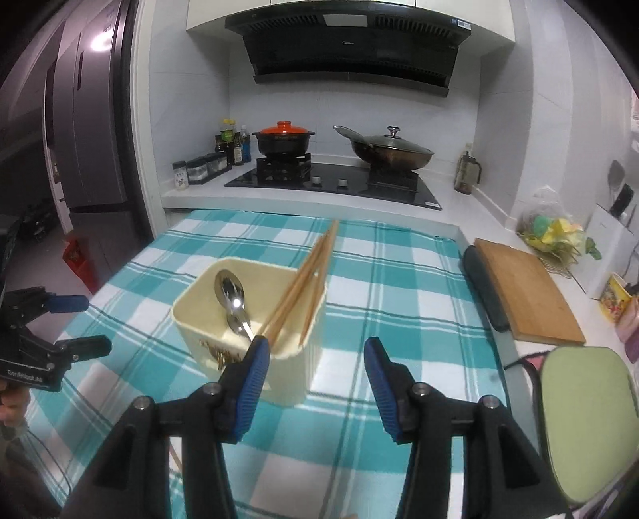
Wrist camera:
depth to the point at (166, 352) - 32.8 cm
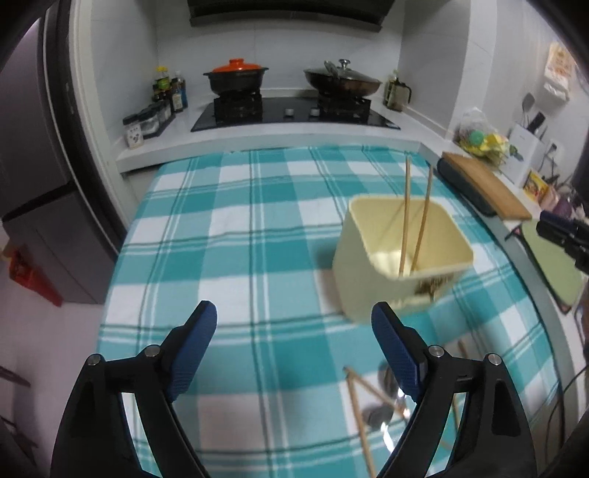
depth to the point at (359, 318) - 28.1 cm
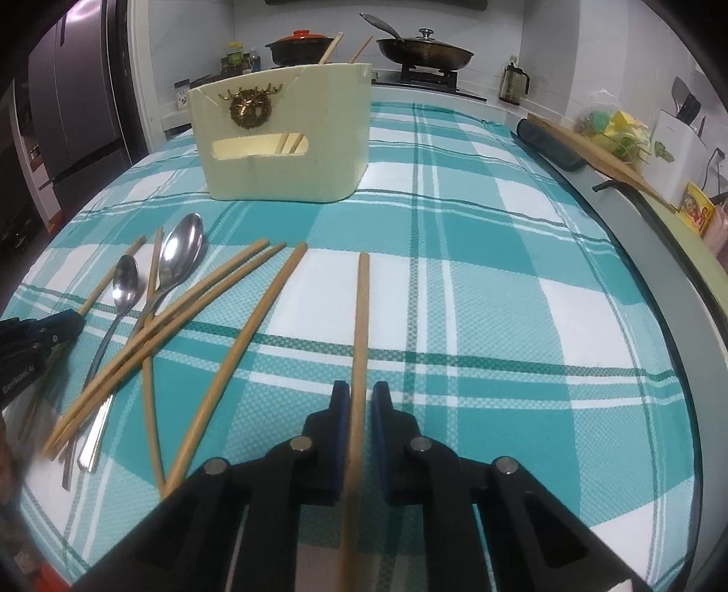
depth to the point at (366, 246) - 19.4 cm
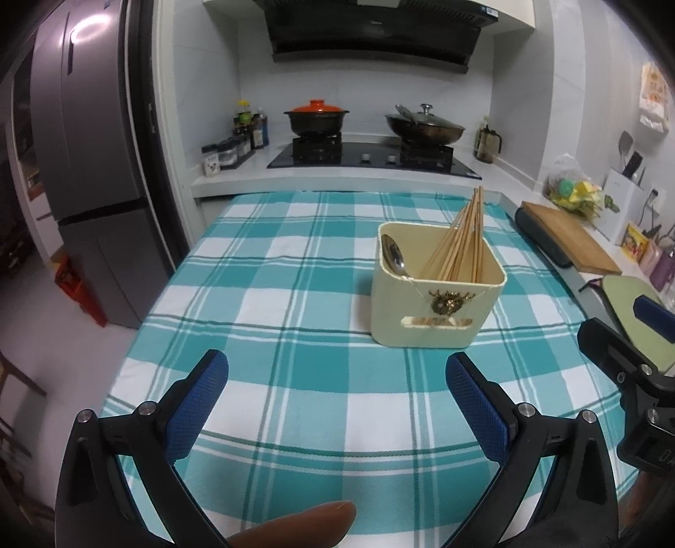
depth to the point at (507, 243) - 55.6 cm
